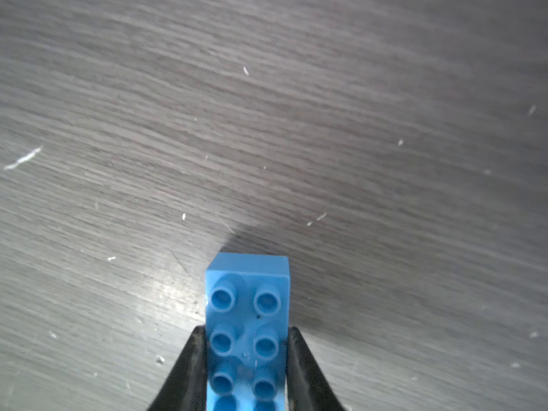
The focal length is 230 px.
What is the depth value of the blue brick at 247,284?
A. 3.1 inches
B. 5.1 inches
A. 3.1 inches
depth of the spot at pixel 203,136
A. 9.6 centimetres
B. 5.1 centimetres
A. 9.6 centimetres
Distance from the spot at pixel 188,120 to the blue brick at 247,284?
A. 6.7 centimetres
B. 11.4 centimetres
A. 6.7 centimetres
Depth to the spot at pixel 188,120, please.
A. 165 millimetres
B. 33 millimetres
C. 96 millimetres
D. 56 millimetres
C. 96 millimetres
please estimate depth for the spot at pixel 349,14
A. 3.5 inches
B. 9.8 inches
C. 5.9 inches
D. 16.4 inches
A. 3.5 inches
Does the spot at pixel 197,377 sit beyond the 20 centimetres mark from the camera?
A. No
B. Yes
A. No
